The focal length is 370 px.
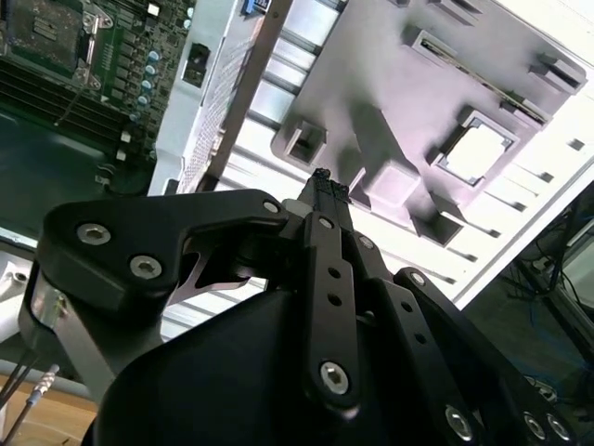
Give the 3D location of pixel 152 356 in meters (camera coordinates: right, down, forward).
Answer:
(-0.023, 0.022, 0.060)

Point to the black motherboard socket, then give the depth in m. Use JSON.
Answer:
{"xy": [46, 28], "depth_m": 0.307}

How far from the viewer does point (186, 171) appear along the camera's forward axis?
0.761 feet

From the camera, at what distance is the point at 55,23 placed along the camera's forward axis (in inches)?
11.98

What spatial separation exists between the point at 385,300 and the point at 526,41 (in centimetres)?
32.8

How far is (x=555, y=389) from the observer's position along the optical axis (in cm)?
187.4

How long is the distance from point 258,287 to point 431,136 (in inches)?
10.79

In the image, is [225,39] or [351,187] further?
[351,187]

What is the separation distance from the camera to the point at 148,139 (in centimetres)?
35.6

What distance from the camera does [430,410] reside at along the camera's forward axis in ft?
0.210

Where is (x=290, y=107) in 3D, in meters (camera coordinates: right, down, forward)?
(-0.005, -0.109, 0.353)

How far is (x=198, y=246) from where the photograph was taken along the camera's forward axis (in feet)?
0.308

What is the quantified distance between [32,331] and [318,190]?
10.3 cm

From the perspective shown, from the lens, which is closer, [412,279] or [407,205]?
[412,279]

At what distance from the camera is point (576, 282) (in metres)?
1.332

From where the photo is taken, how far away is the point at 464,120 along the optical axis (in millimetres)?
338

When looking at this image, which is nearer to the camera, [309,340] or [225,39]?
[309,340]

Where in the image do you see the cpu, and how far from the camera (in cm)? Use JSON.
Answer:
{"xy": [477, 150], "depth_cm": 34.7}

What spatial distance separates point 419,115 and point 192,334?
334mm
